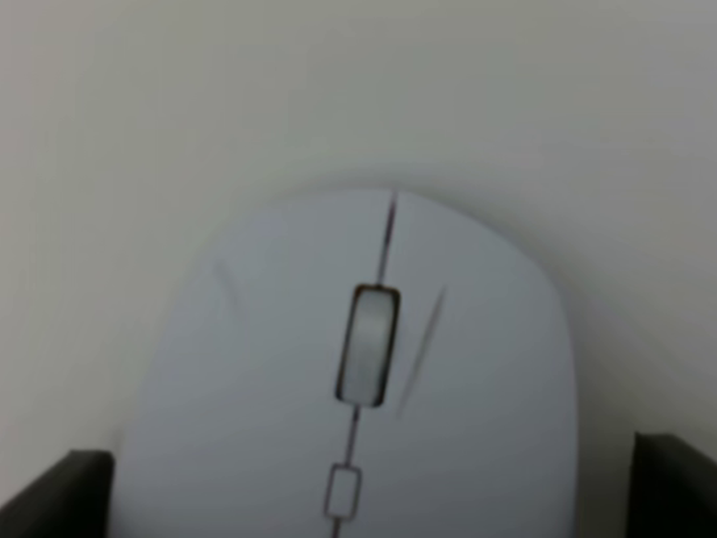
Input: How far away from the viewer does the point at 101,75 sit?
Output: Approximately 142mm.
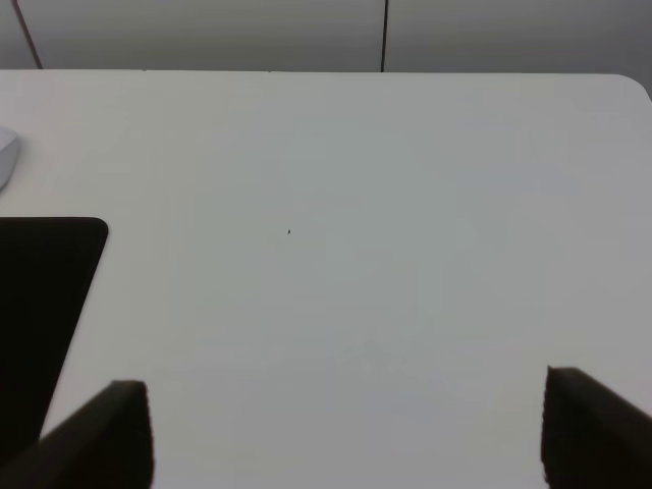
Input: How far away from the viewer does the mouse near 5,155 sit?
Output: Approximately 571mm.
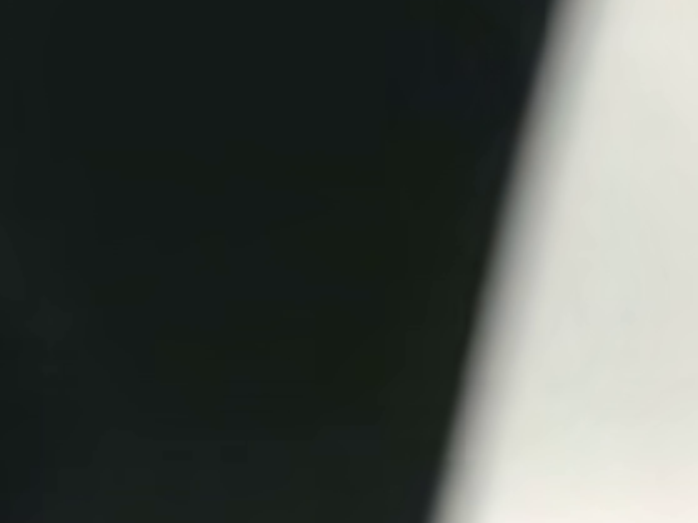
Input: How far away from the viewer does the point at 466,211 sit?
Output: Approximately 272mm.
